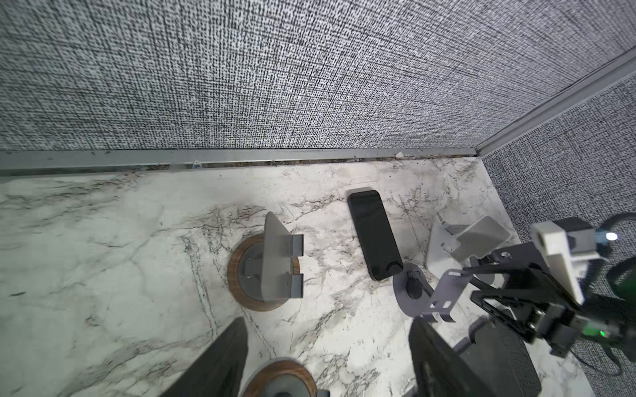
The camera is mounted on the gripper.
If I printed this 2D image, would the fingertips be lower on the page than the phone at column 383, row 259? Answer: yes
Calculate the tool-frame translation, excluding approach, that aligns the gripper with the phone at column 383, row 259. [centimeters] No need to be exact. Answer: 10 to the right, 16 down
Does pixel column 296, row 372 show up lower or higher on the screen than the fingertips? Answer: lower
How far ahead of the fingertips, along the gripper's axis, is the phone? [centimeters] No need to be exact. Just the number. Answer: 24
